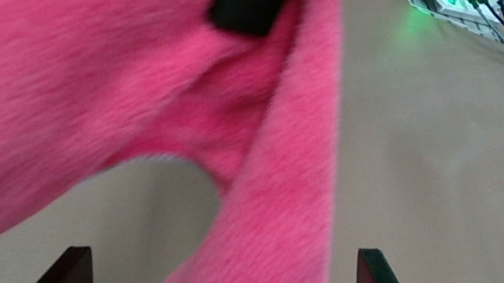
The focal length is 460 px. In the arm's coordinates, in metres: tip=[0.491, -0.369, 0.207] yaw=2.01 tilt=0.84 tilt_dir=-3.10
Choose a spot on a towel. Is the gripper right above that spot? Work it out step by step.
Towel: at (263, 271)
Going straight down, the gripper lands at: (226, 259)
Error right in the picture ≈ 0.009 m
Error up in the picture ≈ -0.007 m
Picture right, in the arm's axes = (cos(yaw), sin(yaw)) = (cos(2.01), sin(2.01)) = (-0.425, 0.905)
Picture up, in the arm's axes = (-sin(yaw), cos(yaw)) = (-0.905, -0.425)
Move = error right * picture right + error up * picture up = 0.009 * (-0.425, 0.905) + (-0.007) * (-0.905, -0.425) = (0.003, 0.011) m
Target = tip + move = (0.491, -0.369) + (0.003, 0.011) = (0.494, -0.358) m
Distance to move = sqrt(0.003^2 + 0.011^2) = 0.011 m
Lined up (within 0.02 m)? 0.011 < 0.02, so yes
